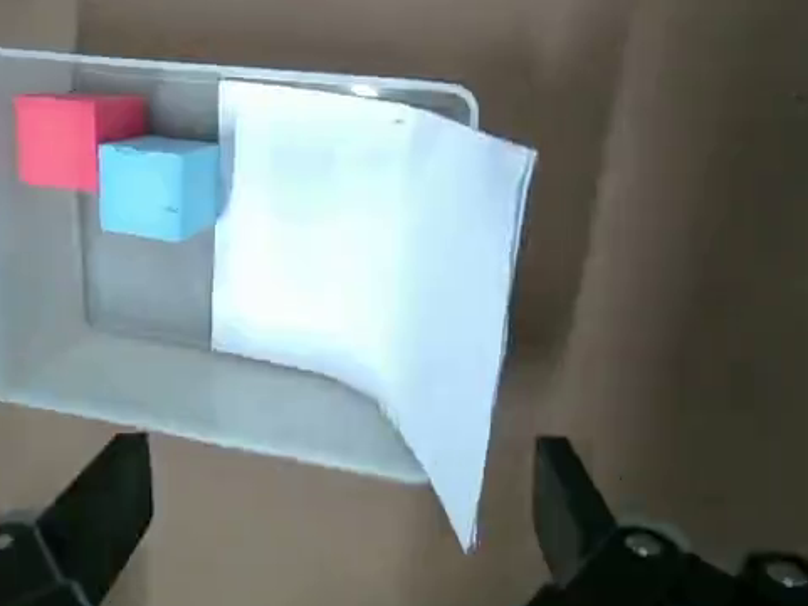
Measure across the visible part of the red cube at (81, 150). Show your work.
Real size ≈ 6.4 cm
Edge pixels: (81, 94), (81, 190)
Size in the image = 190 - 94 = 96 px
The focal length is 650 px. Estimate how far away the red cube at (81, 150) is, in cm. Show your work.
Distance = focal length · real size / size in the image = 650 · 6.4 / 96 = 43.3 cm
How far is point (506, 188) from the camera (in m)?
0.29
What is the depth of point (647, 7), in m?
0.40
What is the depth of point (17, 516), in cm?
61.4
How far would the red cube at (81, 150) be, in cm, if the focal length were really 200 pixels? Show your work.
Distance = focal length · real size / size in the image = 200 · 6.4 / 96 = 13.3 cm
